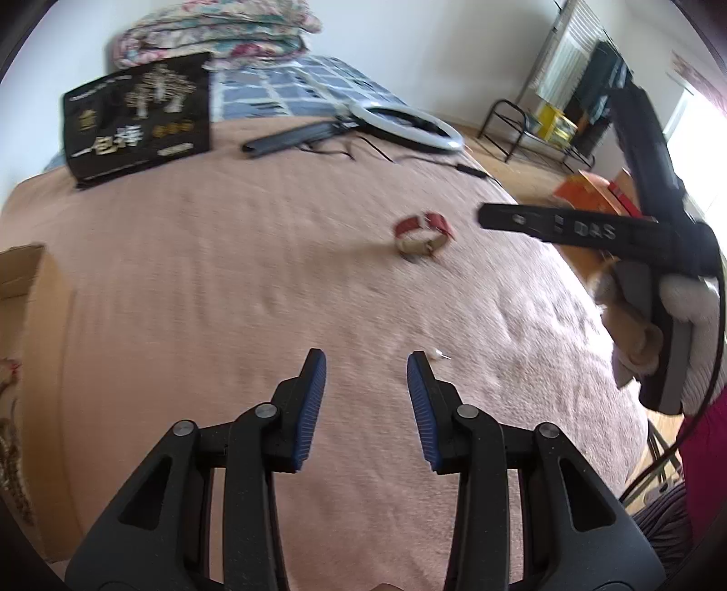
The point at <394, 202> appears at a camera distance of 341 millimeters.
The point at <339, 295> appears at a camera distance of 238 millimeters.
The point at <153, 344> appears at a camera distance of 167 millimeters.
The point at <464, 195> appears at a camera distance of 404 millimeters.
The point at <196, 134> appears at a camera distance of 293 millimeters.
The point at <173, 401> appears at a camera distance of 150 millimeters.
